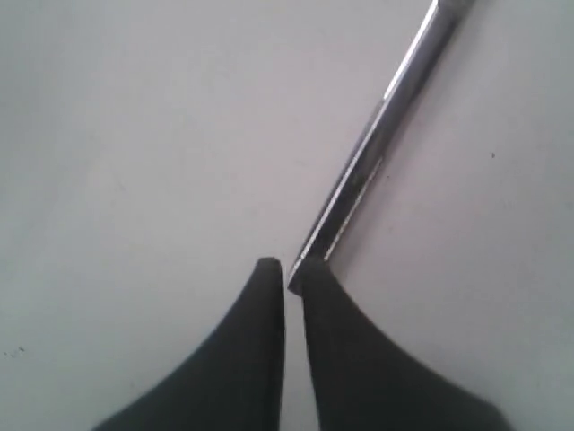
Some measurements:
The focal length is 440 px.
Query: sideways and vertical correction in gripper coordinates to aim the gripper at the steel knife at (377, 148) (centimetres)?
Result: right: 3 and up: 3
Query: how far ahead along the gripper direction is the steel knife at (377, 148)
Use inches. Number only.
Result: 2
